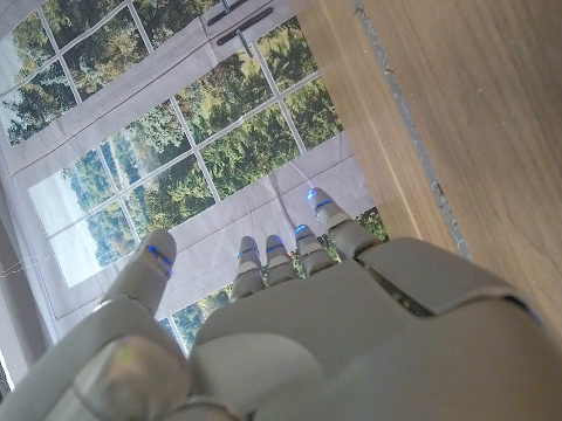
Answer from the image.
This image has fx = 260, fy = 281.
Question: Point (495, 76) closer than 10 inches to the lens? Answer yes or no.
Answer: Yes

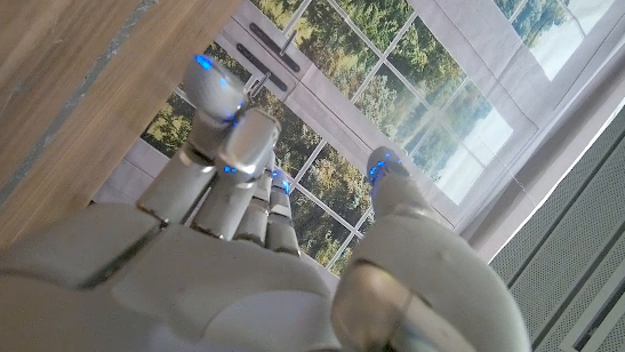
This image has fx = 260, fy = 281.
Question: Point (307, 58) closer than 50 inches to the lens? Answer yes or no.
Answer: Yes

